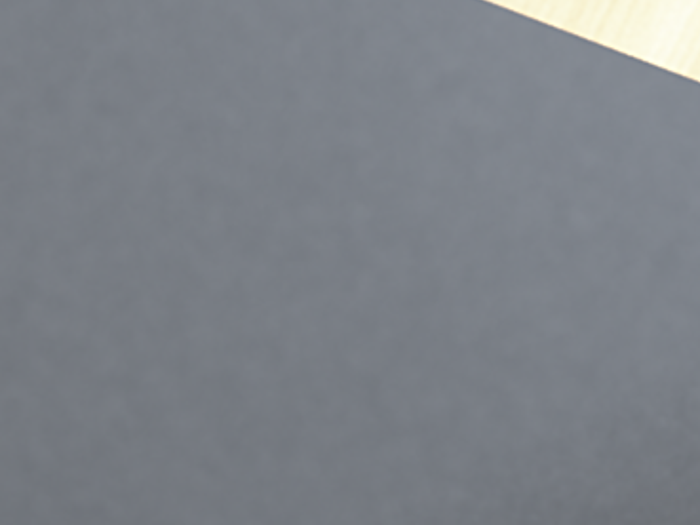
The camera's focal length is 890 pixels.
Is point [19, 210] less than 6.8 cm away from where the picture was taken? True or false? False
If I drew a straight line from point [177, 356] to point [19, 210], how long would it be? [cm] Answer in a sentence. I'd say 2.9 cm.
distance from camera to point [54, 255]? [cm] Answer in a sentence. It's about 11.8 cm away.
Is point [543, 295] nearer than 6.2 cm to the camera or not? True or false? False
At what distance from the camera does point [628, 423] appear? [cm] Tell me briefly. Close to 12.7 cm.
